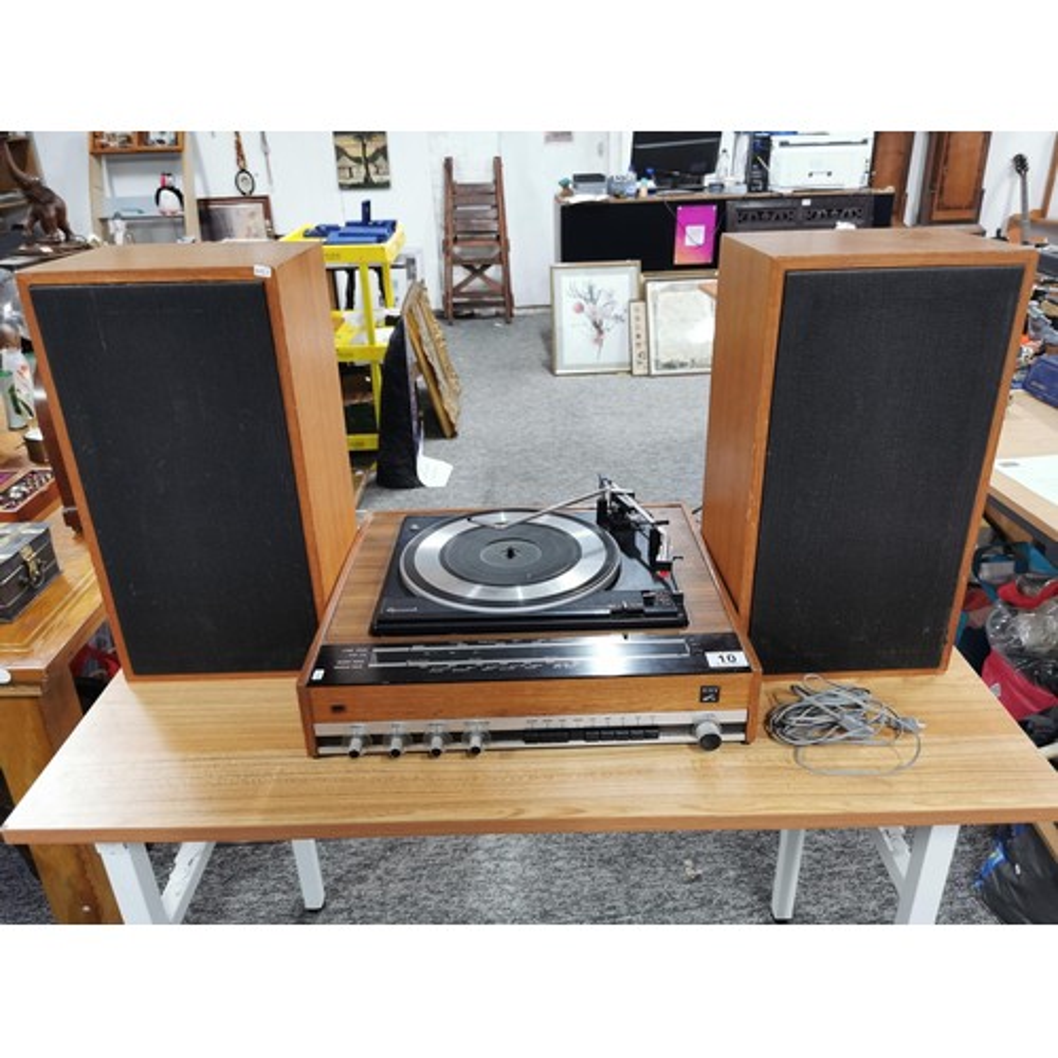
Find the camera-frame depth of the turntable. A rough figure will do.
4 feet
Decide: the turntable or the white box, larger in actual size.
the turntable
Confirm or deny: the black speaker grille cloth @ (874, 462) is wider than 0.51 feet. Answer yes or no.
yes
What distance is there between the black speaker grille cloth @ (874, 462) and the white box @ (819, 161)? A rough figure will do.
13 feet
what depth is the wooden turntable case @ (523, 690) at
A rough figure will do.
4 feet
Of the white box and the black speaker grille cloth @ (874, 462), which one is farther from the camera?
the white box
